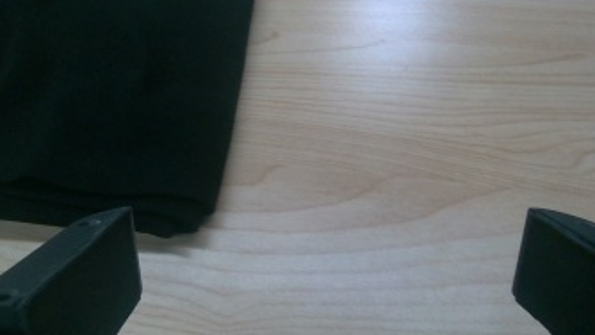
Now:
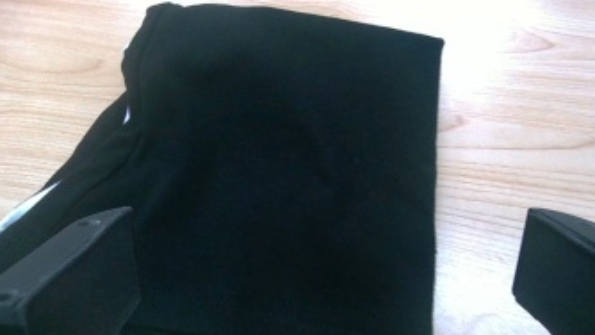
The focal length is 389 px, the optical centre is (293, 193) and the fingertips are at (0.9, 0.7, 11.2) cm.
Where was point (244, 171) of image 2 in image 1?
[74, 69]
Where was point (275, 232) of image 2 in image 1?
[95, 109]
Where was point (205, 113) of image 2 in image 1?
[42, 26]
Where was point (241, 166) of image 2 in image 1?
[72, 65]
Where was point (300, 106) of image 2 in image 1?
[126, 18]
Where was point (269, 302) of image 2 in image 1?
[83, 155]
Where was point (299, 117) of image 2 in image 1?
[125, 27]
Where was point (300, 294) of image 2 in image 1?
[110, 150]
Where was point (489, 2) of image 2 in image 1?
out of view
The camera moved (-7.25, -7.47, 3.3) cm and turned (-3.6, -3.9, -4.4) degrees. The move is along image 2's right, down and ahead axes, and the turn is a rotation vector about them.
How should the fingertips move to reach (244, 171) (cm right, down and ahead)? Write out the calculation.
In image 1: (74, 69)
Lens distortion: small
Corrected for the turn = (74, 69) rotated by (3.6, 3.9, 4.4) degrees = (114, 31)
Parallax in y = 31 - 171 = -140 px
Pixels from centre = 31 - 193 = -162 px
Depth = (focal length * move down - pixels from centre * move ahead) / parallax = (389 * (-7.47) - (-162) * 3.3) / (-140) = (-2905.83 - (-534.6)) / (-140) = -2371.23 / (-140) = 16.9 cm
Right of the camera = (x - centre x) * depth / focal length = (244 - 293) * 16.9 / 389 = -2.1 cm
Down from the camera = (y - centre y) * depth / focal length = (171 - 193) * 16.9 / 389 = -1.0 cm
Offset = (right, down, depth) - fingertips = (-2.1, -1.0, 16.9) - (0.9, 0.7, 11.2) = (-3.0, -1.7, 5.7) cm
Would closing now pinch that exact spot? no
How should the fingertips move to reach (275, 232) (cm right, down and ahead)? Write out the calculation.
In image 1: (95, 109)
Lens distortion: small
Corrected for the turn = (95, 109) rotated by (3.6, 3.9, 4.4) degrees = (132, 72)
Parallax in y = 72 - 232 = -160 px
Pixels from centre = 72 - 193 = -121 px
Depth = (focal length * move down - pixels from centre * move ahead) / parallax = (389 * (-7.47) - (-121) * 3.3) / (-160) = (-2905.83 - (-399.3)) / (-160) = -2506.53 / (-160) = 15.7 cm
Right of the camera = (x - centre x) * depth / focal length = (275 - 293) * 15.7 / 389 = -0.7 cm
Down from the camera = (y - centre y) * depth / focal length = (232 - 193) * 15.7 / 389 = 1.6 cm
Offset = (right, down, depth) - fingertips = (-0.7, 1.6, 15.7) - (0.9, 0.7, 11.2) = (-1.6, 0.9, 4.5) cm
Would closing now pinch that exact spot? no
